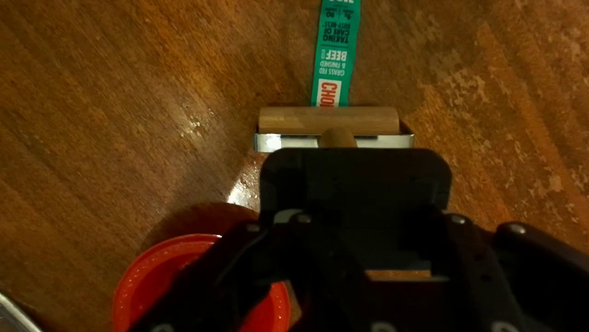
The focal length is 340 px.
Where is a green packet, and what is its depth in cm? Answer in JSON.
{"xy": [326, 88], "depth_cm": 30.5}
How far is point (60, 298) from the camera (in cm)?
32.8
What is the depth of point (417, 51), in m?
0.31
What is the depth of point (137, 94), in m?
0.29
